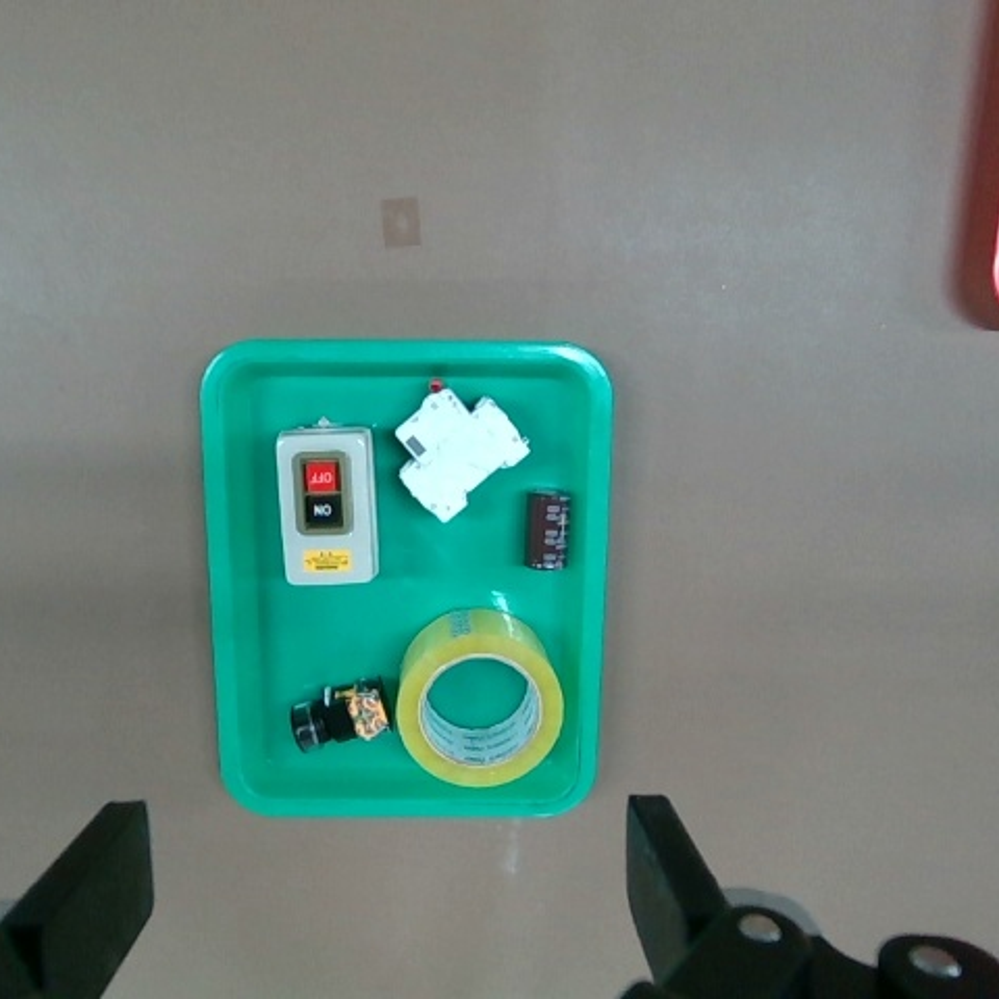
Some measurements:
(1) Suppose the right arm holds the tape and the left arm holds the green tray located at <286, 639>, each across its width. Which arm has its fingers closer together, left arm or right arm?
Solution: right arm
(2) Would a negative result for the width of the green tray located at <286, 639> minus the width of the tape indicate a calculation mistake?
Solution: yes
